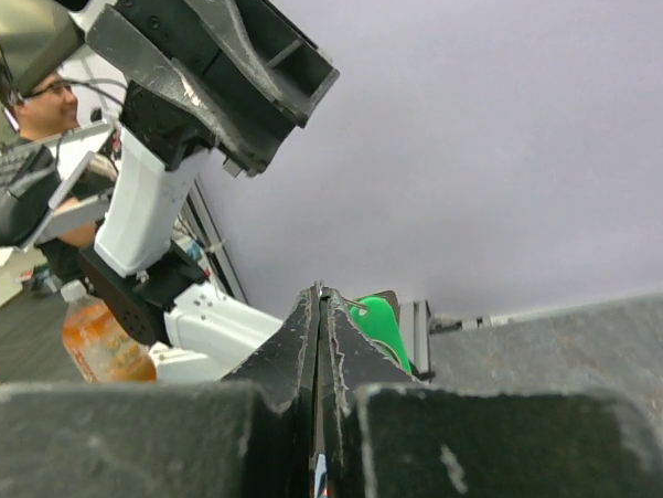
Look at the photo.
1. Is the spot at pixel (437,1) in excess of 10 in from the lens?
yep
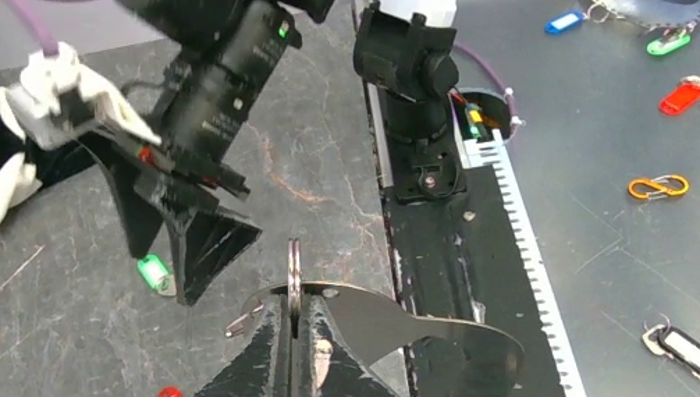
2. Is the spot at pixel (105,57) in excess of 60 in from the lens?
nope
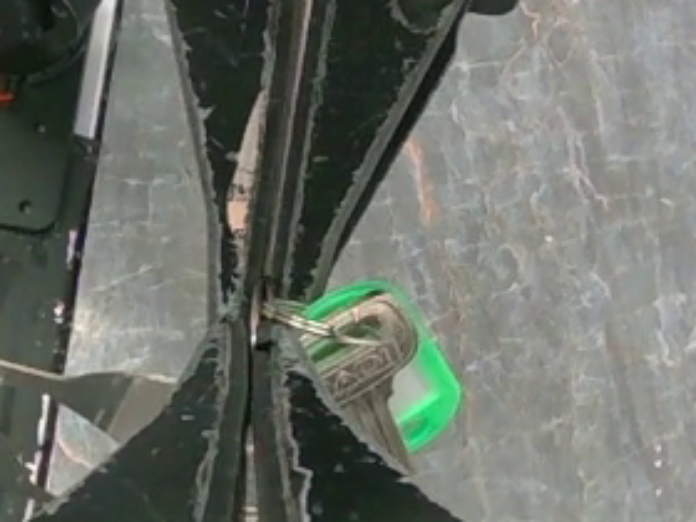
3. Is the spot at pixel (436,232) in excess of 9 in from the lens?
yep
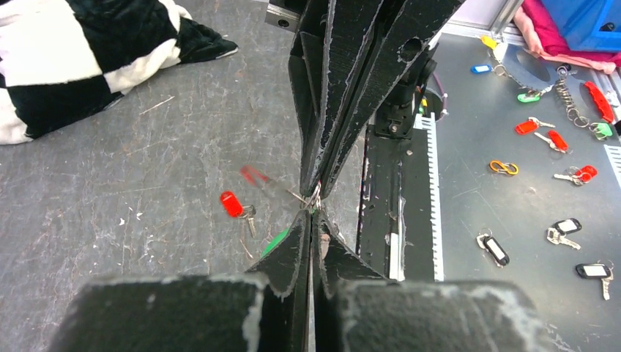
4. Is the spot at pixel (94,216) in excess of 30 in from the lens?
nope
